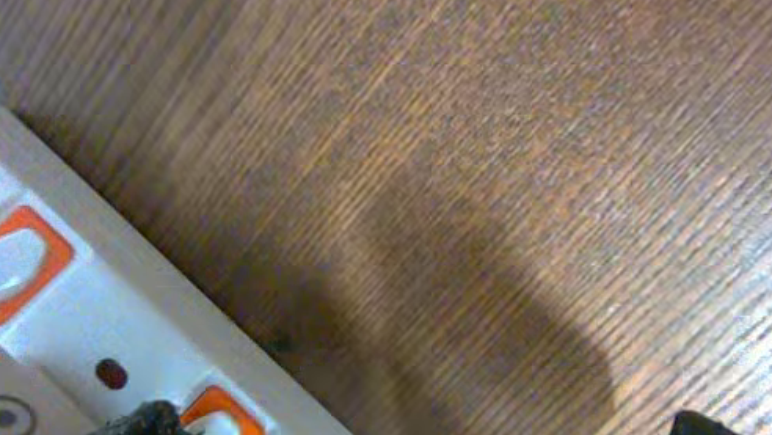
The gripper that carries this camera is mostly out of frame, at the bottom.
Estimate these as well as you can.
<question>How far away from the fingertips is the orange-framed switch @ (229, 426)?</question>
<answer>about 3.9 cm</answer>
